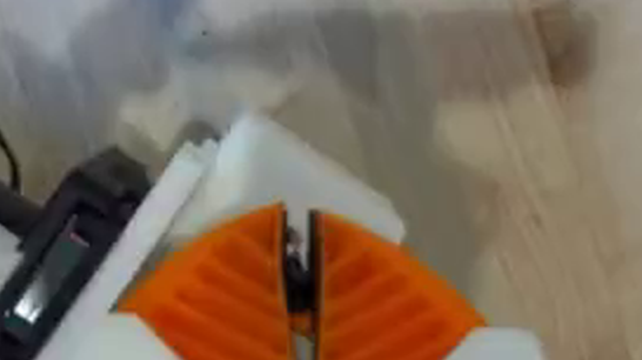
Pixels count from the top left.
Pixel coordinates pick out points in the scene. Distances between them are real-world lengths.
Pixel (629,48) lies at a distance from pixel (194,187) of about 255 millimeters.
In the real scene, pixel (353,8) and pixel (504,74) are separated by 74 millimeters, point to point.
From the lens, pixel (194,187) is about 205 millimeters away.
From the lens, pixel (342,248) is about 136 millimeters away.
distance from pixel (229,260) to pixel (81,231) is roughly 86 millimeters
The estimated depth of pixel (81,231) from the camera is 206 millimeters.
The distance between the camera and pixel (353,8) comes out to 386 millimeters.
